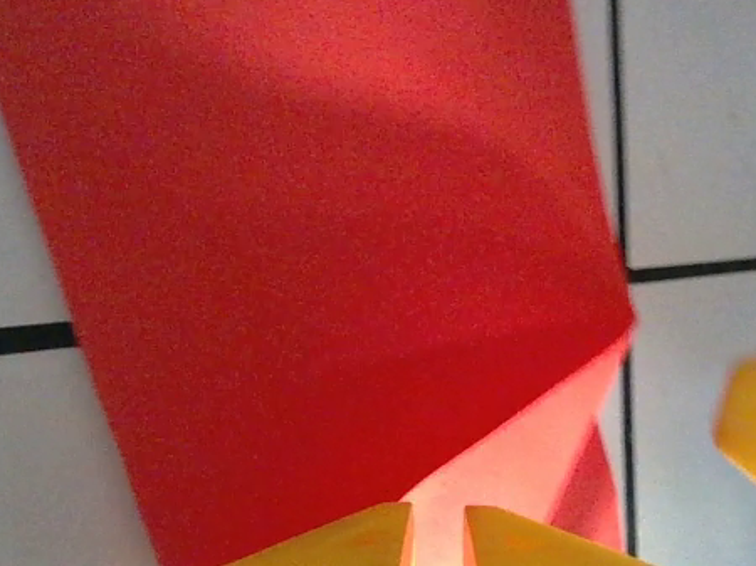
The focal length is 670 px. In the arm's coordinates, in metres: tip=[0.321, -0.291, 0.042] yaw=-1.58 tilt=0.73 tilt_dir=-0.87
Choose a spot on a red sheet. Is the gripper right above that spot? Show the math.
Red sheet: at (293, 104)
Going straight down, the gripper lands at: (335, 480)
Offset right in the picture ≈ -0.009 m
Offset up in the picture ≈ 0.067 m
Picture right, in the arm's axes = (cos(yaw), sin(yaw)) = (cos(-1.58), sin(-1.58)) = (-0.009, -1.000)
Picture up, in the arm's axes = (-sin(yaw), cos(yaw)) = (1.000, -0.009)
Move = offset right · picture right + offset up · picture up = -0.009 · (-0.009, -1.000) + 0.067 · (1.000, -0.009) = (0.067, 0.008) m
New position = tip + move = (0.321, -0.291) + (0.067, 0.008) = (0.388, -0.283) m
Distance to move = √(0.067² + 0.008²) = 0.067 m
Lined up (within 0.02 m)? 0.067 ≥ 0.02, so no
